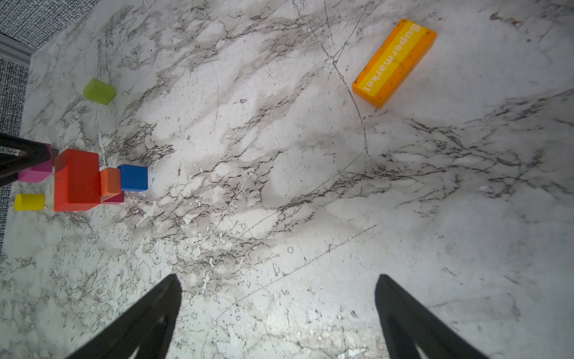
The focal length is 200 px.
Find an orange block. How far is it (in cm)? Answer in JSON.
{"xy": [409, 41], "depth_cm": 14.8}
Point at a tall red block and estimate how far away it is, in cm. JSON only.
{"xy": [76, 165], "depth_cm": 22.3}
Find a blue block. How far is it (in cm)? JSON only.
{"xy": [134, 173], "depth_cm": 26.0}
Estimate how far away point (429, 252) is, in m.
0.140
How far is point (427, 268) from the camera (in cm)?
14.0
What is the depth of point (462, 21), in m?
0.149
